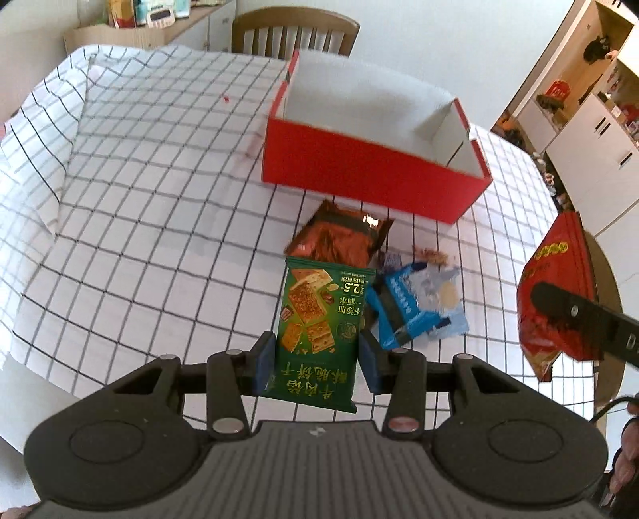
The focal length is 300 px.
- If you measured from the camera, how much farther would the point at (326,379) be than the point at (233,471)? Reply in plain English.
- From the viewpoint, the point at (326,379) is farther than the point at (233,471) by approximately 9.2 cm.
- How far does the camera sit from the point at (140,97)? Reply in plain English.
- The camera is separated from the point at (140,97) by 41.5 cm.
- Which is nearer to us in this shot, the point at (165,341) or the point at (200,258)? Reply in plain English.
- The point at (165,341) and the point at (200,258) differ in depth, and the closer of them is the point at (165,341).
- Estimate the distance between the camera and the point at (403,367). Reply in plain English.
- Measured from the camera, the point at (403,367) is 8.9 cm away.
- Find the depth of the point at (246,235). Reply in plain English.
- The depth of the point at (246,235) is 33.4 cm.
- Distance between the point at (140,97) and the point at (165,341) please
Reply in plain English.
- The direct distance between the point at (140,97) and the point at (165,341) works out to 44.8 cm.
